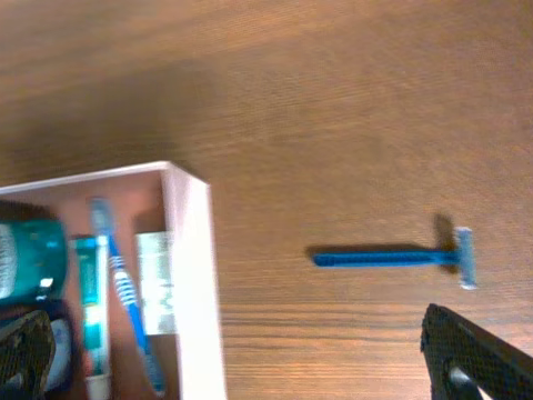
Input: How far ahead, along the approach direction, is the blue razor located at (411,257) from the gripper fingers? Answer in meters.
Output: About 0.167 m.
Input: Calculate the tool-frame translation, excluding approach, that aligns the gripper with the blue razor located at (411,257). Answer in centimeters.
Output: To line the gripper up with the blue razor located at (411,257) in its own frame, it should move 14.6 cm right and 8.8 cm down.
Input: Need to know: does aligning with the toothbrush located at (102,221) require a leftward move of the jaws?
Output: yes
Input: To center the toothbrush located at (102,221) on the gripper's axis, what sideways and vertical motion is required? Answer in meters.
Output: Move the gripper 0.119 m left and 0.094 m down.
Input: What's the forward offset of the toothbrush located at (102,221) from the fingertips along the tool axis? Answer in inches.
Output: Around 9.3 in to go.
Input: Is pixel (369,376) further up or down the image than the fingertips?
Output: Pixel (369,376) is further down in the image.
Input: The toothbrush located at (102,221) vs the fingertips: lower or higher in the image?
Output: The toothbrush located at (102,221) is higher in the image.
